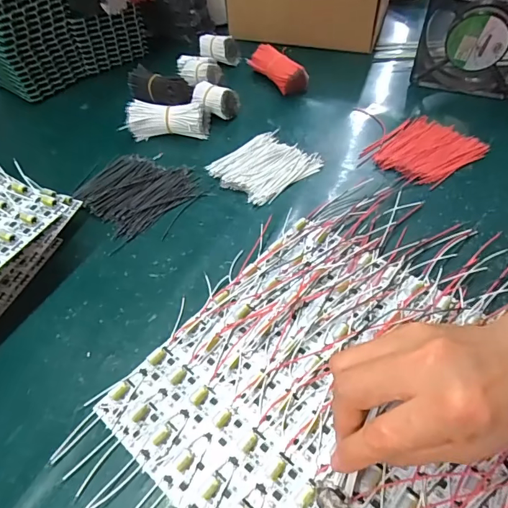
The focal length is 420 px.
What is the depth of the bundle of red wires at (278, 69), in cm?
54.1
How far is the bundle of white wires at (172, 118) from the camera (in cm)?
48.7
